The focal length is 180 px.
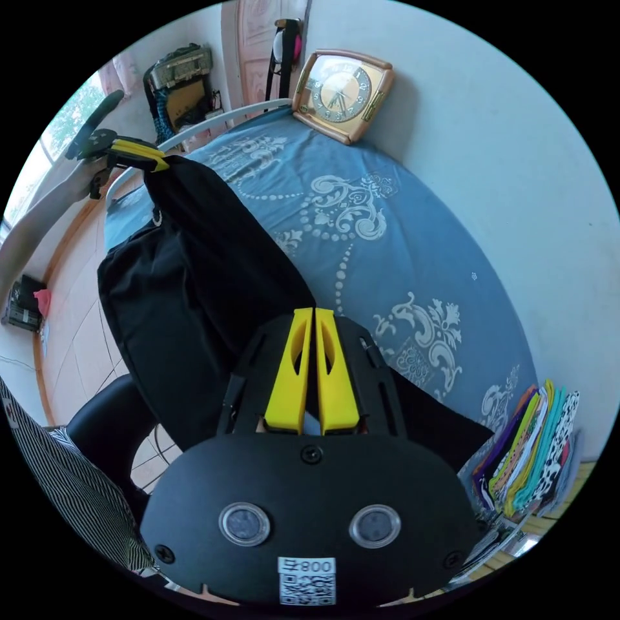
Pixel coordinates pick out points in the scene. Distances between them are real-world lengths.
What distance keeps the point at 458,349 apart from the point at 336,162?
76.5 cm

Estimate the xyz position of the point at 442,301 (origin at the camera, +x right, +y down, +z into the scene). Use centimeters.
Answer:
(38.3, -3.9, 45.4)

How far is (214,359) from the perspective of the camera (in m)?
0.384

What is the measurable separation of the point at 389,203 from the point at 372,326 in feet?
1.387

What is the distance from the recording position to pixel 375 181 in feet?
1.723

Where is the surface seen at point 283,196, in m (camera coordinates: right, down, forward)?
(-0.088, -0.373, 0.500)

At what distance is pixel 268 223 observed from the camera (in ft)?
1.565

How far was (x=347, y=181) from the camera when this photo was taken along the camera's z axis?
1.712 feet

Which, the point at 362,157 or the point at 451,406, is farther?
the point at 362,157

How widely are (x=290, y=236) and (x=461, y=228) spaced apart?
2.124 feet

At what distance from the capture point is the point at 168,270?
14.62 inches

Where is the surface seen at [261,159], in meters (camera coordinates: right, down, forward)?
(-0.195, -0.598, 0.530)

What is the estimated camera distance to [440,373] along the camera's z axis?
0.416 meters

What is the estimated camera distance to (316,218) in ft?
1.601

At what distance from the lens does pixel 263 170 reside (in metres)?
0.521

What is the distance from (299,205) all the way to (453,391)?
720mm

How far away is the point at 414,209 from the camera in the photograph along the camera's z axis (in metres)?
0.511

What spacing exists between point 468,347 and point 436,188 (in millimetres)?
596

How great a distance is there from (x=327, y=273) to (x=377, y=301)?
0.485 ft
